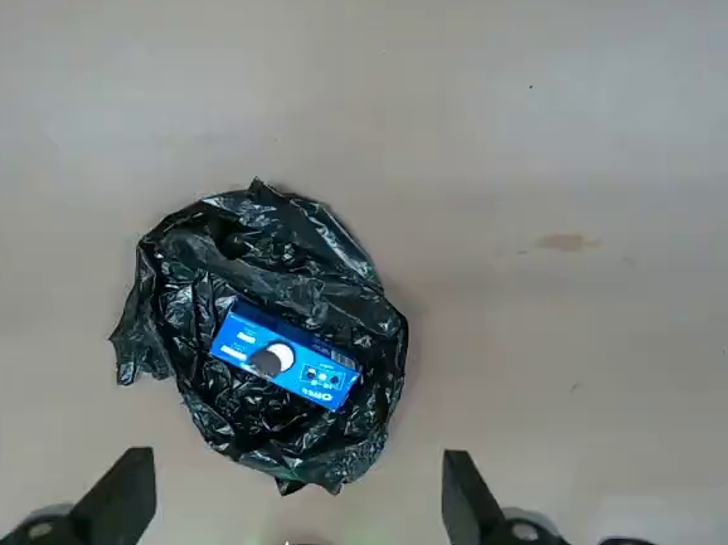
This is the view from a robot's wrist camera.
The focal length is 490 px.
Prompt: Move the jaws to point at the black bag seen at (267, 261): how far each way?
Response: Slide 6.1 centimetres left and 4.4 centimetres up.

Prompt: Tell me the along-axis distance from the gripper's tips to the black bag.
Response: Close to 37.2 centimetres.

